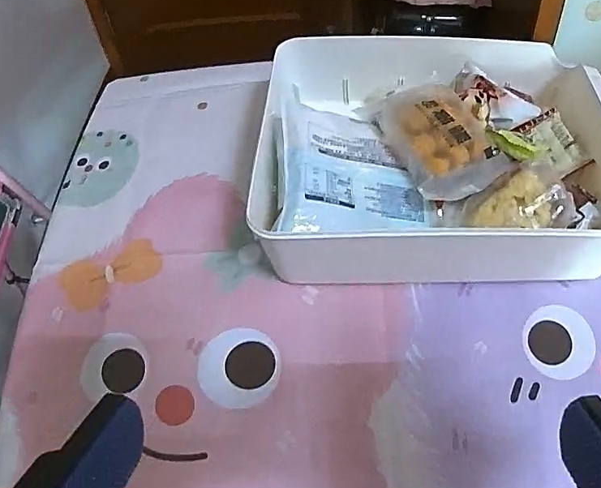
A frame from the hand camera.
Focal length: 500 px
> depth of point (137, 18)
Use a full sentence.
Point (137, 18) lies at roughly 151.2 centimetres from the camera.
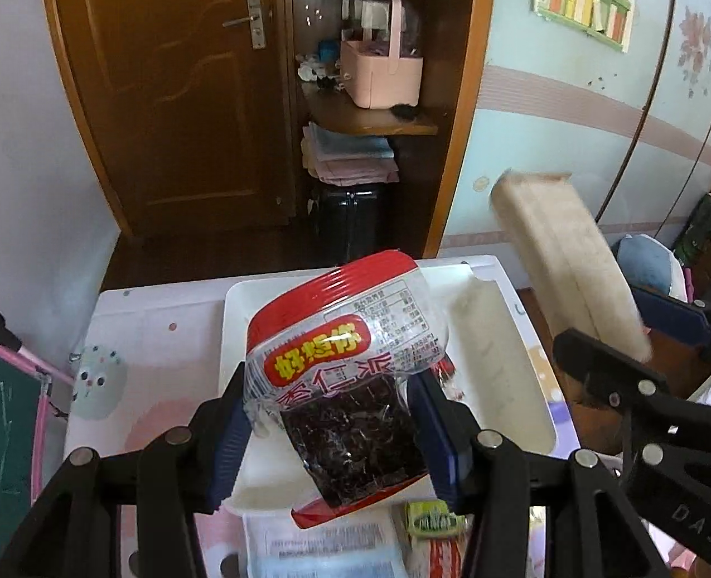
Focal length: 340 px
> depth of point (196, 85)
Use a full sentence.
Point (196, 85) lies at roughly 96.9 centimetres from the camera.
